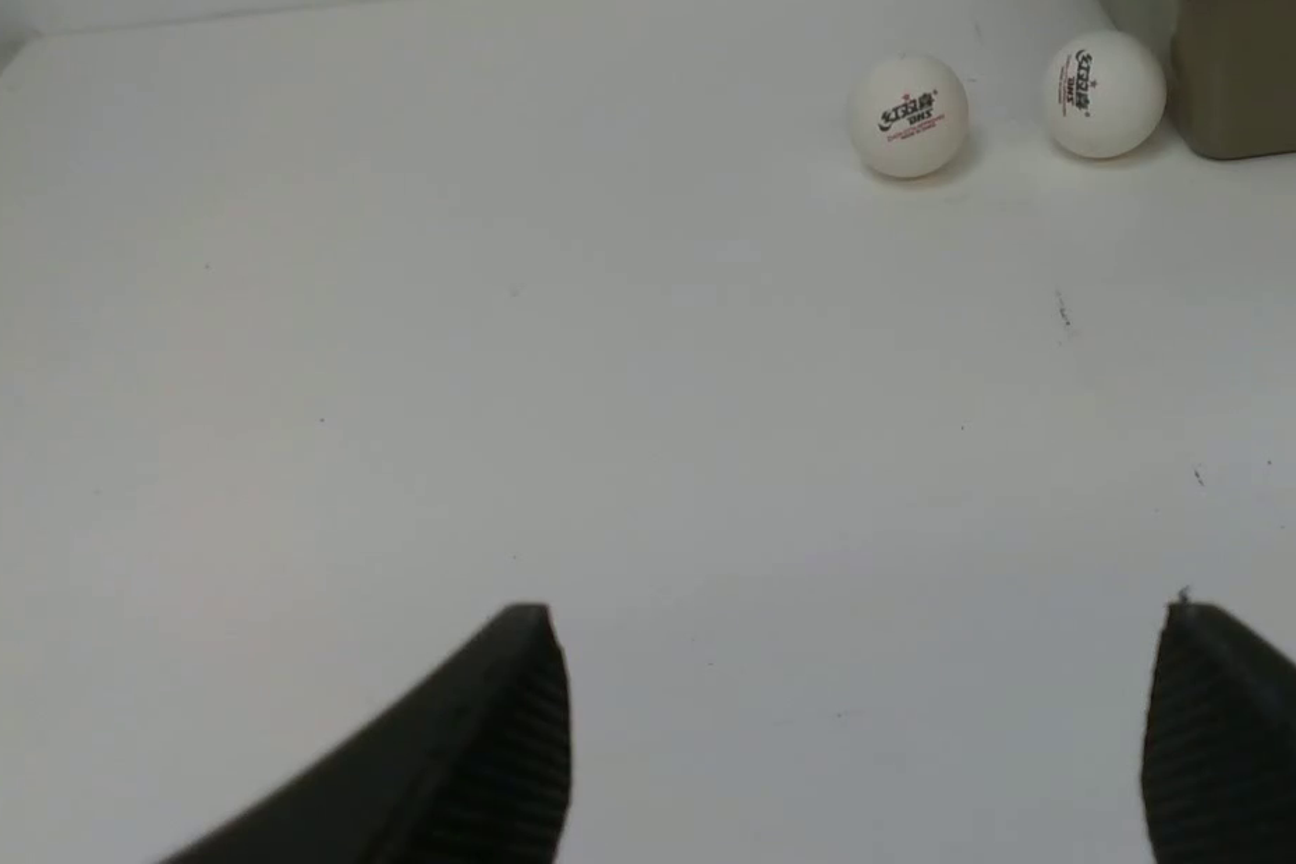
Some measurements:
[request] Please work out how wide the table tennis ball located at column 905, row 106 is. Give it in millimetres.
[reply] 40 millimetres wide.
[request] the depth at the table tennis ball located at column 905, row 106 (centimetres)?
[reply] The depth is 41.2 centimetres.
